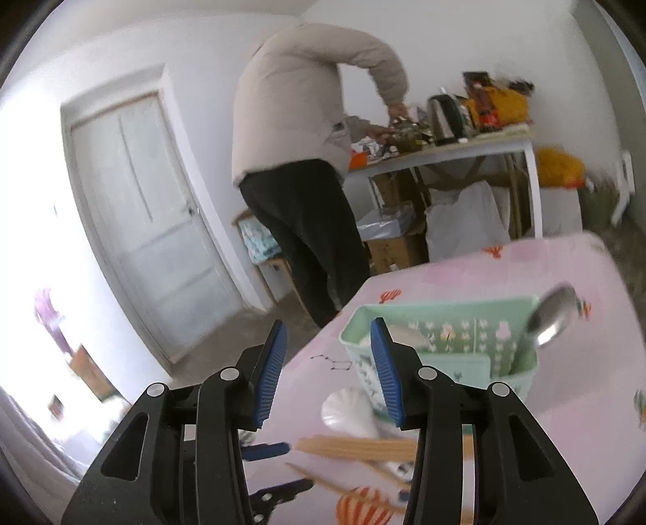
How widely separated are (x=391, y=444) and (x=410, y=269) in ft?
1.36

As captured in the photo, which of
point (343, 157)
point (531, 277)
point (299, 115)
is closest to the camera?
point (531, 277)

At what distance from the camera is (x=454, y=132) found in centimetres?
76.2

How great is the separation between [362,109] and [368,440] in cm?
232.0

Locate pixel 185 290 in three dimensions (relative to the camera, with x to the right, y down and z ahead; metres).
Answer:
(-1.017, 0.201, 1.644)

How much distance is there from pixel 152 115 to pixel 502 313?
2186 millimetres

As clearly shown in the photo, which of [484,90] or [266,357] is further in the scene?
[484,90]

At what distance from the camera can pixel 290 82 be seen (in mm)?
536

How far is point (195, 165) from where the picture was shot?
1380 millimetres

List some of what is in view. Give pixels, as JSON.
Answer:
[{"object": "metal spoon", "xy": [553, 319]}]

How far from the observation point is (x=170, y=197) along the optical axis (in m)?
1.53

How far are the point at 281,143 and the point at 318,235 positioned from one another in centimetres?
26.8

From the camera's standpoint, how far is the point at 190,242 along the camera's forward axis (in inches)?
64.94

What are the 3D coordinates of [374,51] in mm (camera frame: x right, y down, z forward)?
(133, -567, 485)

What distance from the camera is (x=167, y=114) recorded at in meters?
1.34

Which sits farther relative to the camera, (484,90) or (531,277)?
(484,90)

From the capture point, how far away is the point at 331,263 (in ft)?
2.42

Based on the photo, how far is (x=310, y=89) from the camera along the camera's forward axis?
55.8 cm
